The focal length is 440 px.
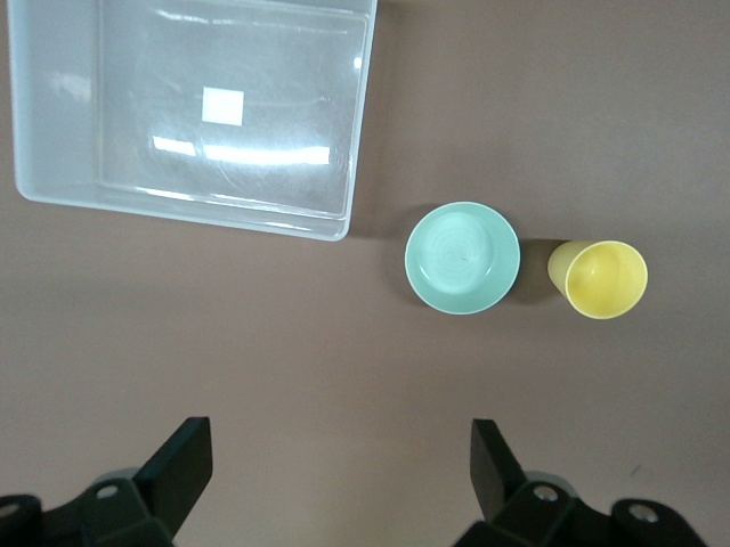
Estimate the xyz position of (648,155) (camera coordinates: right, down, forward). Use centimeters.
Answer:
(30.2, -13.3, 47.4)

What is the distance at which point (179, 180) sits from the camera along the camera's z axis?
1.660ft

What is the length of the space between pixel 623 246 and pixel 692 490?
36.5cm

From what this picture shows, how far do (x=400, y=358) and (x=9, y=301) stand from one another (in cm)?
49.2

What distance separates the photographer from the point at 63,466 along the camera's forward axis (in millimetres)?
593

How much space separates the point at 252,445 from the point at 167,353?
0.160 m

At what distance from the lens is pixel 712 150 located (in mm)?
469

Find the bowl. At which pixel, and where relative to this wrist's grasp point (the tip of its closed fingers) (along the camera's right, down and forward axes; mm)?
(462, 256), offset (118, -87, 343)

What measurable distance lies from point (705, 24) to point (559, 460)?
509mm

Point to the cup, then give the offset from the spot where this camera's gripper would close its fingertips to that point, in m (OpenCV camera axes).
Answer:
(603, 279), offset (0.261, -0.061, 0.305)

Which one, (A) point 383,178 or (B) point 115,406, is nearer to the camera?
(A) point 383,178

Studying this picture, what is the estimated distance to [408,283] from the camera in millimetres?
517

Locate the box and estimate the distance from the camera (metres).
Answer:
(57, 188), 0.456 metres

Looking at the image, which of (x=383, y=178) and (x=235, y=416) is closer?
(x=383, y=178)

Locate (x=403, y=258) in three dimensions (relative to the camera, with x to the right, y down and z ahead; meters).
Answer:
(0.040, -0.023, 0.512)

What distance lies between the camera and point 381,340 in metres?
0.533

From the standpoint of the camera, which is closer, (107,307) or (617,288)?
(617,288)

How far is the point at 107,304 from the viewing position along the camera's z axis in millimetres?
542

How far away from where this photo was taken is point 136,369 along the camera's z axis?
0.558m

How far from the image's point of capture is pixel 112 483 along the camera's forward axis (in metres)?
0.107
